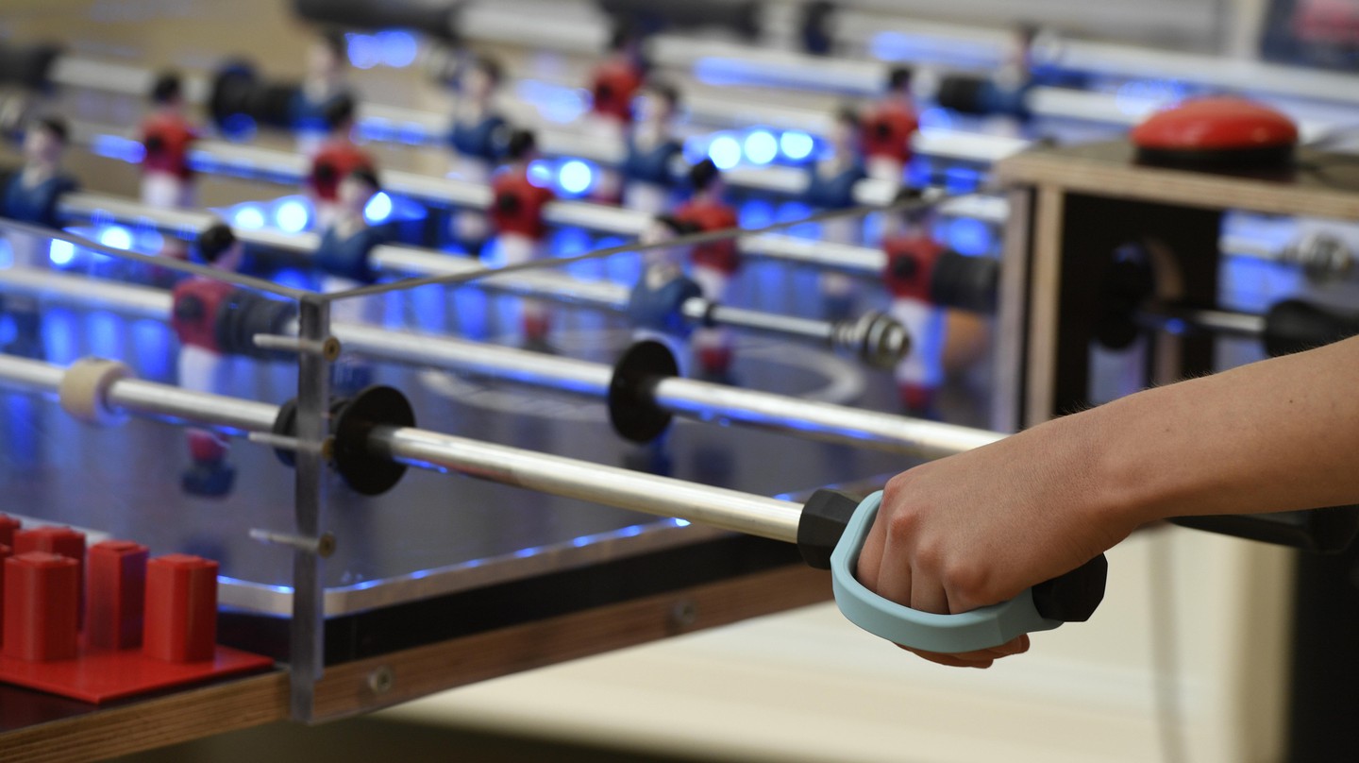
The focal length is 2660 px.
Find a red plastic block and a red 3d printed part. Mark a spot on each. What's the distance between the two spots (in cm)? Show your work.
Red plastic block: pixel (181, 608), depth ≈ 117.7 cm
Red 3d printed part: pixel (116, 595), depth ≈ 118.6 cm
Gap in the image plane ≈ 3.1 cm
Depth gap = 118.6 - 117.7 = 0.9 cm
Straight-line distance = sqrt(gap in the image plane^2 + depth gap^2) = sqrt(3.1^2 + 0.9^2) = 3.2 cm
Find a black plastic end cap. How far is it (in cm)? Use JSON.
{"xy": [358, 434], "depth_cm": 119.0}
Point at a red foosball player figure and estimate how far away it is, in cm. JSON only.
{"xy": [206, 357], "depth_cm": 123.0}
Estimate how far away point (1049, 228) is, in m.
1.45
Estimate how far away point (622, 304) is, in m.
1.33
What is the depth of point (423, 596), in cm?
123.7
